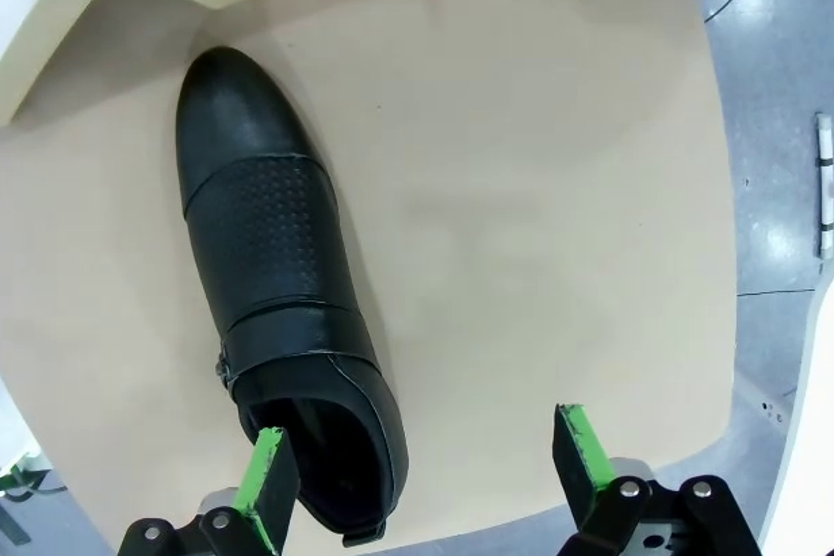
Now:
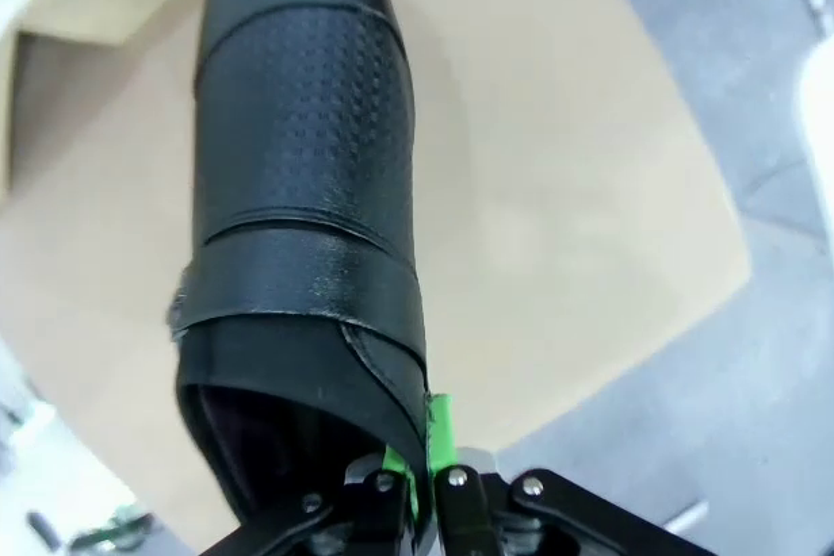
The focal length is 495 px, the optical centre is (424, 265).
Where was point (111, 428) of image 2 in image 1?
[53, 402]
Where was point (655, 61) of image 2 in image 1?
[734, 237]
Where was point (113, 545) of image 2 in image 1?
[4, 493]
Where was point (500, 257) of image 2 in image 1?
[533, 372]
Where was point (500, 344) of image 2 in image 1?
[499, 445]
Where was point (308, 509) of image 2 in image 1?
on the gripper
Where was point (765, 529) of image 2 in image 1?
out of view
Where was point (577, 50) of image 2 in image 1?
[679, 206]
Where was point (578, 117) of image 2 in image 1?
[654, 267]
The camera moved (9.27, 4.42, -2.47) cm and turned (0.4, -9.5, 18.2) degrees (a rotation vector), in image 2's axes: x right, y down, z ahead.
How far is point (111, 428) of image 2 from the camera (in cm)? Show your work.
Match in image 1: (53, 402)
Lens distortion: too large to triangulate
Depth ≈ 37.7 cm
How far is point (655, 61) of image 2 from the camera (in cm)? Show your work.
Match in image 1: (734, 237)
Lens distortion: too large to triangulate
Depth ≈ 28.8 cm
